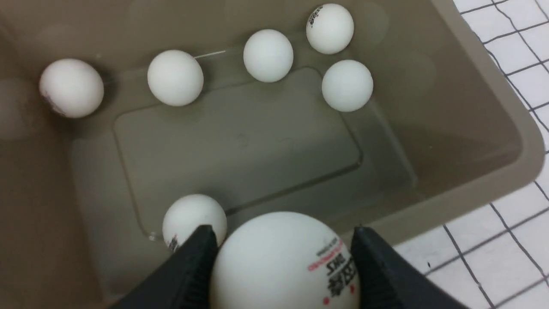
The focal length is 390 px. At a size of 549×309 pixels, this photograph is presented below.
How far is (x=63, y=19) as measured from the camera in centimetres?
24.9

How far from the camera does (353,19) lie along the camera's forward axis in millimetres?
330

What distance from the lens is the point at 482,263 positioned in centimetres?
30.0

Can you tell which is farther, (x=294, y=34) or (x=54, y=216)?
(x=294, y=34)

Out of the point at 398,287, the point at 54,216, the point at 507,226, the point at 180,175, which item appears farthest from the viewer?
the point at 507,226

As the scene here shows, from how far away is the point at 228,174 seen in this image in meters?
0.27

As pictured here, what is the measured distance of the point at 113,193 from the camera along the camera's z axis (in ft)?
0.83

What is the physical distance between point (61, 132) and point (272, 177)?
0.15 meters

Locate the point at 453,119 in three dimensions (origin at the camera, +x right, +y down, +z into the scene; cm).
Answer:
(12.4, -2.7, 27.1)

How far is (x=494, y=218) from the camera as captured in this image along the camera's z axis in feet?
1.06

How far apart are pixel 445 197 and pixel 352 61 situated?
14.4 cm

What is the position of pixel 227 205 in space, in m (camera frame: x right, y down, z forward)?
(-0.033, 0.032, 0.263)

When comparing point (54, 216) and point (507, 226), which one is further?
point (507, 226)

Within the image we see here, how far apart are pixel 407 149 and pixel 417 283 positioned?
0.24 m

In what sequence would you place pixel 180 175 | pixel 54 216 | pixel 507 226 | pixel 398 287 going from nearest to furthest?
pixel 398 287 < pixel 54 216 < pixel 180 175 < pixel 507 226

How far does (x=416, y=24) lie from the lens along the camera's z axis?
11.22 inches

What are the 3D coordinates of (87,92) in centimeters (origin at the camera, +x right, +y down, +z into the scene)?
(-12.5, -4.4, 25.7)

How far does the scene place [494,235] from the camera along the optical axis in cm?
31.5

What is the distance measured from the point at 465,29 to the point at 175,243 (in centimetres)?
24.1

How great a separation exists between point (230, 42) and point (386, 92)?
0.444 ft

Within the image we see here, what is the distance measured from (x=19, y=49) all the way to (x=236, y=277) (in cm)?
23.7

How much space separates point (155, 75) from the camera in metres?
0.27

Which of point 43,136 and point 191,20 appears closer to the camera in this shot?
point 43,136
